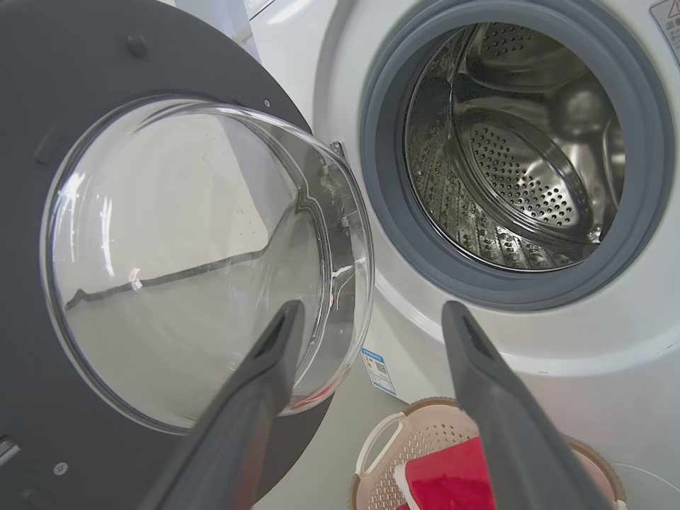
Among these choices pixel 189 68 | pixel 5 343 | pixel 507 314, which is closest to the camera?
pixel 5 343

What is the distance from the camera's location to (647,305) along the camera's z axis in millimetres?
277

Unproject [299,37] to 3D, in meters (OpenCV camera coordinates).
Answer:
(-0.047, -0.254, 0.402)

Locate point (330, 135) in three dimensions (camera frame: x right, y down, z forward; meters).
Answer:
(-0.012, -0.161, 0.468)

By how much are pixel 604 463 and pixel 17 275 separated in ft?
1.731

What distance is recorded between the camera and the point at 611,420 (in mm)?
331

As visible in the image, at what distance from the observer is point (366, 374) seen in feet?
2.536

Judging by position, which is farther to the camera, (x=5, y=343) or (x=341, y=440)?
(x=341, y=440)

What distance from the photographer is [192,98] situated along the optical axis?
26.7 centimetres

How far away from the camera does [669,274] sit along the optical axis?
0.837 feet

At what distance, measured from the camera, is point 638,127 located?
0.742 feet

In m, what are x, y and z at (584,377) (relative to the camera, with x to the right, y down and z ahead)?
(0.251, 0.126, 0.334)

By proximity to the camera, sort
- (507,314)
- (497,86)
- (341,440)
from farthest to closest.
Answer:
1. (341,440)
2. (497,86)
3. (507,314)

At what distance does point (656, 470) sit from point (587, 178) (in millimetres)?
405

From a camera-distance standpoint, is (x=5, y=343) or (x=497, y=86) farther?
(x=497, y=86)

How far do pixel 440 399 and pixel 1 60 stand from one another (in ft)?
1.745

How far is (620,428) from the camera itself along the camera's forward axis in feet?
1.072

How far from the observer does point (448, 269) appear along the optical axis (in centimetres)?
45.1

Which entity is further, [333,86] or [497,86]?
[497,86]

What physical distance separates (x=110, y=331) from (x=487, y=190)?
2.061ft

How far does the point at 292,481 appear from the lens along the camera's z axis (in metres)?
0.589

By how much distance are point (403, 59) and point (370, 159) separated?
125 millimetres

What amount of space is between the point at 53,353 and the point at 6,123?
12.7 cm
